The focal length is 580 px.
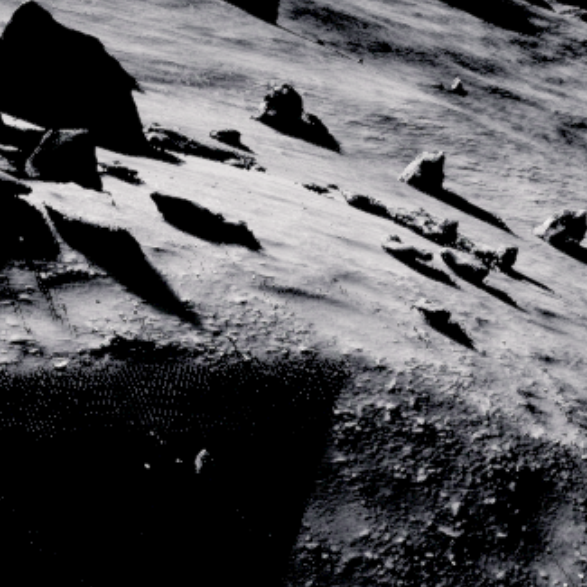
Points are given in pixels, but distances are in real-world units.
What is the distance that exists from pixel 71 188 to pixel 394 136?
43699mm

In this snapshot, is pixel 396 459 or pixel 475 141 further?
pixel 475 141

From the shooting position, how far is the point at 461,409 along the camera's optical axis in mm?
5156

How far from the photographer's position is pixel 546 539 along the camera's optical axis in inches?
165

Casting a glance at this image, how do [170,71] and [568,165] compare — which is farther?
[568,165]

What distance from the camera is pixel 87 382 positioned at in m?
3.76

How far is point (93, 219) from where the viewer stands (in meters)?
6.24

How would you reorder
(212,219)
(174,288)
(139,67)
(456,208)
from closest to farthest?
(174,288) → (212,219) → (456,208) → (139,67)

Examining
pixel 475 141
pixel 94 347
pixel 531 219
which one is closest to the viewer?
pixel 94 347

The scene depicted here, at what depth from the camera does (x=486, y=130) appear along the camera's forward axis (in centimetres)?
6277

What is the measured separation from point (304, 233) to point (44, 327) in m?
5.93

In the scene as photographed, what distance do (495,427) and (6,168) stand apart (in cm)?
501

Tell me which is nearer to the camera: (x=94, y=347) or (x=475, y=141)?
(x=94, y=347)

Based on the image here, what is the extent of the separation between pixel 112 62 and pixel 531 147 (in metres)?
58.1

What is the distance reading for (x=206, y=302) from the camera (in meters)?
5.22

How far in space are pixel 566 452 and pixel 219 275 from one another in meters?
3.80

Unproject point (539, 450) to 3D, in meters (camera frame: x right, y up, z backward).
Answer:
(2.29, -1.46, -5.04)

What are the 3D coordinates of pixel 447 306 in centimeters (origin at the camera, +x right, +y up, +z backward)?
(231, -23, -859)

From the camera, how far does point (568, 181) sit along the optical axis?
5245 centimetres

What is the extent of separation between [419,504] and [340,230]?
7.78 metres

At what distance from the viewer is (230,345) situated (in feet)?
15.3

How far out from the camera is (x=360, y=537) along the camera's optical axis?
12.1 feet

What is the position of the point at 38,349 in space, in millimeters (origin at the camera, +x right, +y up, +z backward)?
(-1611, -388, -3822)
